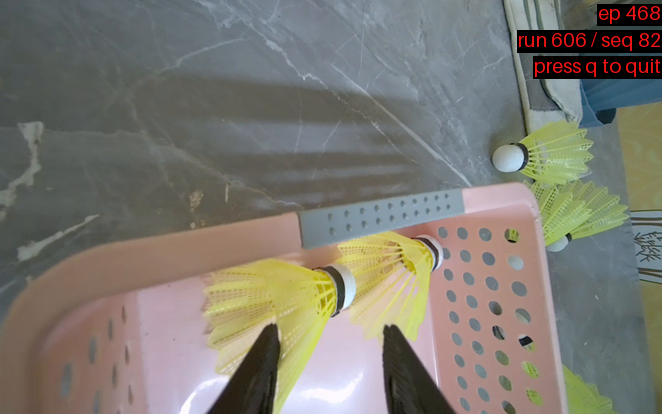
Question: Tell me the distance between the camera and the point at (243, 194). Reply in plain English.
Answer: From the viewpoint of this photo, the point at (243, 194) is 15.0 cm away.

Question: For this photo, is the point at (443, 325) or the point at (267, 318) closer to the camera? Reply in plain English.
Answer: Of the point at (443, 325) and the point at (267, 318), the shallower in depth is the point at (267, 318).

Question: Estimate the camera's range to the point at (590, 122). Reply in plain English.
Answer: The depth of the point at (590, 122) is 37.7 cm.

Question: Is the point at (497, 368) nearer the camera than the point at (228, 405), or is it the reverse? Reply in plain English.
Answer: Looking at the point at (497, 368) and the point at (228, 405), the camera sits closer to the point at (228, 405).

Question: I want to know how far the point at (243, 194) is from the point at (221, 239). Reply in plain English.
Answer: Between the point at (243, 194) and the point at (221, 239), the distance is 8.4 cm.

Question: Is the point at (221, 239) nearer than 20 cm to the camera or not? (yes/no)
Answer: Yes.

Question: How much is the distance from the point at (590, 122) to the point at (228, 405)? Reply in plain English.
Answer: The 3D distance between the point at (590, 122) and the point at (228, 405) comes to 53.0 cm.

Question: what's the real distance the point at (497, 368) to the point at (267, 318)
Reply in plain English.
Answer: The point at (497, 368) and the point at (267, 318) sit about 15.5 cm from each other.

